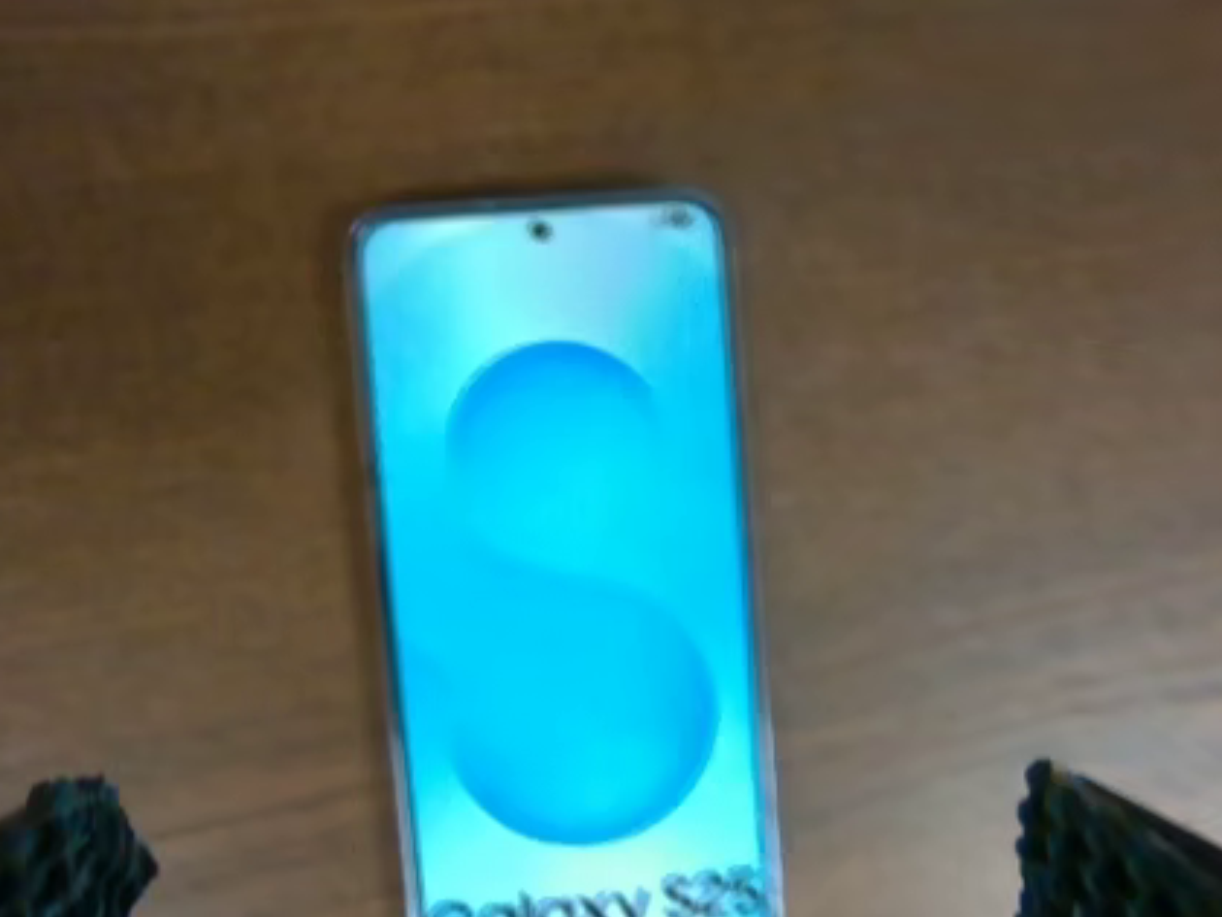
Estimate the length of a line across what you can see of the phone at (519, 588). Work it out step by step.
Physical span ≈ 6.9 cm
Opposite edges: (386, 600), (748, 569)
Apparent span = √((748 - 386)² + (600 - 569)²) = 363 px
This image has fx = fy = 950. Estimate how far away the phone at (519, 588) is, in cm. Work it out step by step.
Depth = focal length · physical span / apparent span = 950 · 6.9 / 363 = 18.1 cm
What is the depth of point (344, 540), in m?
0.182
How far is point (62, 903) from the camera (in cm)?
8.5
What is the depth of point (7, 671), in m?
0.177
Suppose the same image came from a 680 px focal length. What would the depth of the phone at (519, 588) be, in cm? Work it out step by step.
Depth = focal length · physical span / apparent span = 680 · 6.9 / 363 = 12.9 cm
